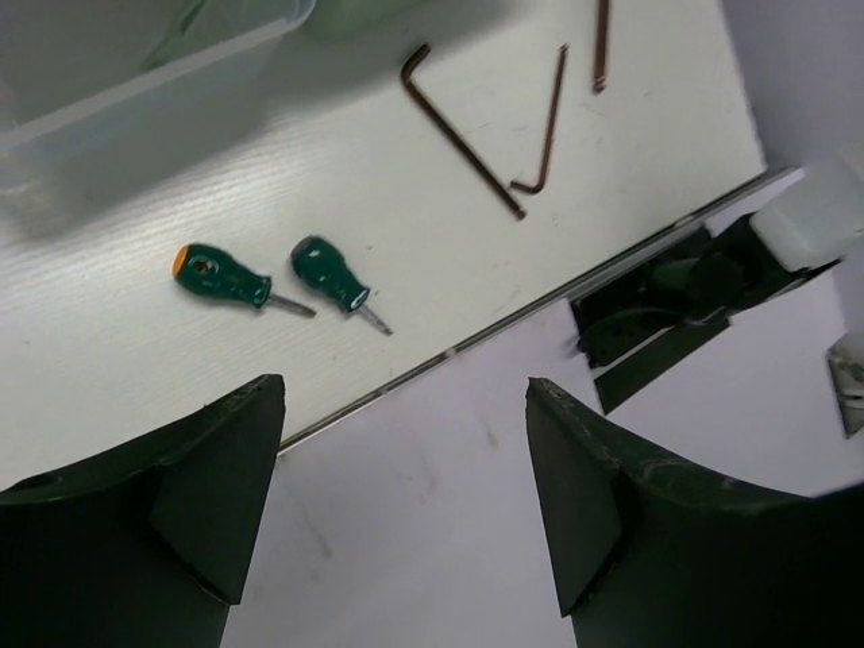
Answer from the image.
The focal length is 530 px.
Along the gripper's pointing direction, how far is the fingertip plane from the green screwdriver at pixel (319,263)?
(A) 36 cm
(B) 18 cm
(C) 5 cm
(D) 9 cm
B
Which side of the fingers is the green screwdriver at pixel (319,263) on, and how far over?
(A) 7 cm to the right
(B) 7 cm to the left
B
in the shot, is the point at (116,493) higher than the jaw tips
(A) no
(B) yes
A
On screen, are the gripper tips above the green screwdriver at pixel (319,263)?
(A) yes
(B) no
B
